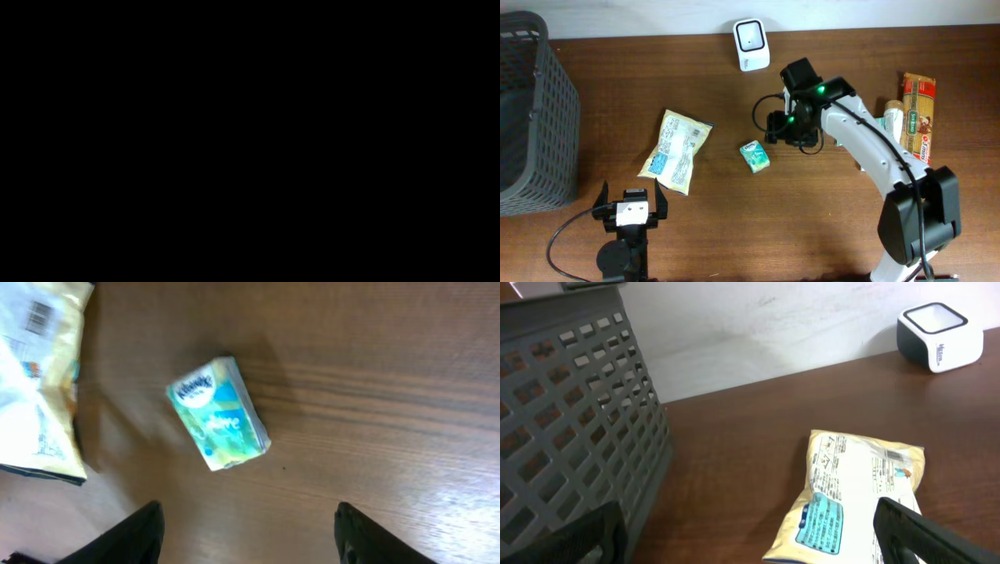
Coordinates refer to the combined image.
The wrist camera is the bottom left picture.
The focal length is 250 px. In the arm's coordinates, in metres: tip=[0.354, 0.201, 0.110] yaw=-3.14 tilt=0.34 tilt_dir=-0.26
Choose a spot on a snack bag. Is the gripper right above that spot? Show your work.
Snack bag: at (39, 375)
Where the gripper would land: (295, 420)
Gap right in the image ≈ -0.221 m
Gap up in the image ≈ 0.027 m
Image right, in the arm's axes = (cos(yaw), sin(yaw)) = (cos(-3.14), sin(-3.14)) = (-1.000, -0.002)
Image up, in the arm's axes = (-sin(yaw), cos(yaw)) = (0.002, -1.000)
Move = gap right × image right + gap up × image up = -0.221 × (-1.000, -0.002) + 0.027 × (0.002, -1.000) = (0.221, -0.027) m
Goal = tip + move = (0.354, 0.201) + (0.221, -0.027) = (0.575, 0.174) m
Distance to move = √(0.221² + (-0.027)²) = 0.223 m
Lined up (within 0.02 m)? 0.223 ≥ 0.02, so no
